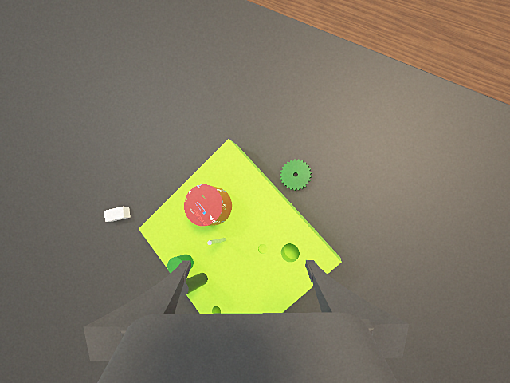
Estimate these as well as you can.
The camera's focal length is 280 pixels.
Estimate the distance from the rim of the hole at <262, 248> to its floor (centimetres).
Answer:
0.4
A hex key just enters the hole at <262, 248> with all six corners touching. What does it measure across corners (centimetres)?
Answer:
1.1
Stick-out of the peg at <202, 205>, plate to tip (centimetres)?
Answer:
3.2
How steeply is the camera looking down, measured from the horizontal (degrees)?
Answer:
74
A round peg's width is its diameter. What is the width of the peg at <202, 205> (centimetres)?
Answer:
4.8
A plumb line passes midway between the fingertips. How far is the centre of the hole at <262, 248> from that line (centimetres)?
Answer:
2.9
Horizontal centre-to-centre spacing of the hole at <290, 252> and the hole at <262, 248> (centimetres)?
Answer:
3.3
